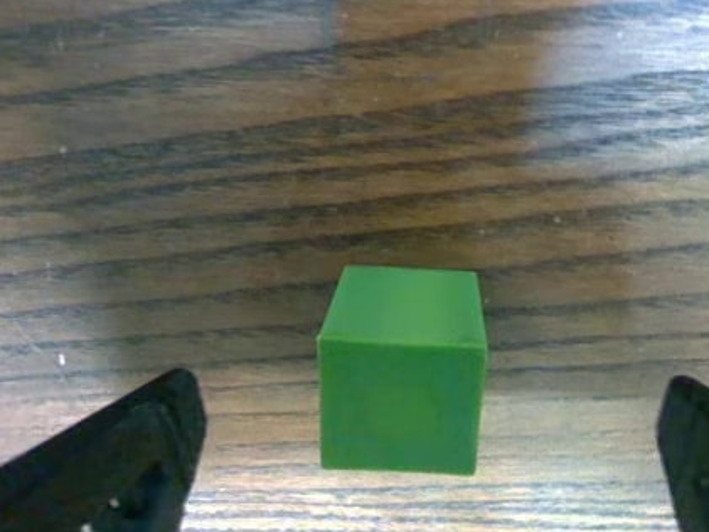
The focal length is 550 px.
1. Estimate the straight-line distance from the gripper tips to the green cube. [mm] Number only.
16
